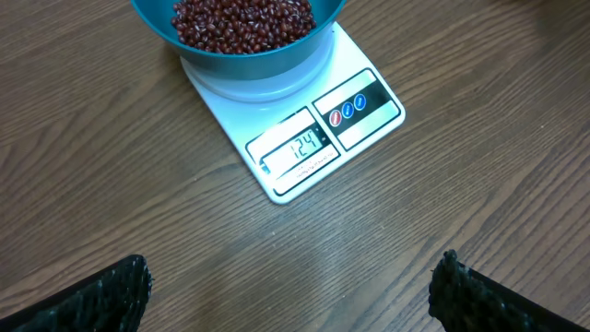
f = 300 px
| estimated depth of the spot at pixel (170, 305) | 9.8 inches. |
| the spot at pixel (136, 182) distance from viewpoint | 10.8 inches. |
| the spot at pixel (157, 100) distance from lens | 11.6 inches. |
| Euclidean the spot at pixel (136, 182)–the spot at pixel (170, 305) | 4.5 inches. |
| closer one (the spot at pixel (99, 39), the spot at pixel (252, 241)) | The spot at pixel (252, 241). |
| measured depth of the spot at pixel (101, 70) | 11.9 inches. |
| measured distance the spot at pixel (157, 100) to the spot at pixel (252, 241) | 6.6 inches. |
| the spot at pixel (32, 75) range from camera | 11.8 inches. |
